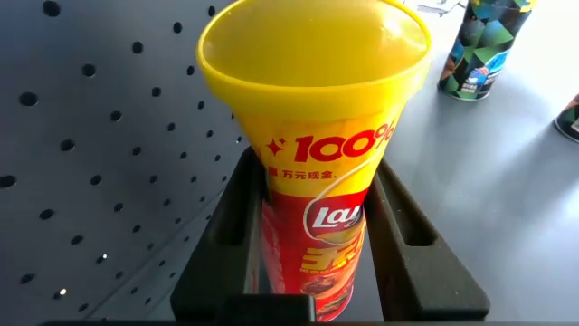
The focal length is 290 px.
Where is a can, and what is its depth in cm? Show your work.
Position in the image: (495, 17)
Edges: (459, 31), (507, 55)
Size in pixels = √((507 − 459)² + (55 − 31)²) = 54 px
Physical size ≈ 6.1 cm
Depth = focal length × physical size ÷ size in pixels = 290 × 6.1 ÷ 54 = 32.8 cm
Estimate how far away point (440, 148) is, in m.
0.345
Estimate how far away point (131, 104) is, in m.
0.170
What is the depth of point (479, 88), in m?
0.378
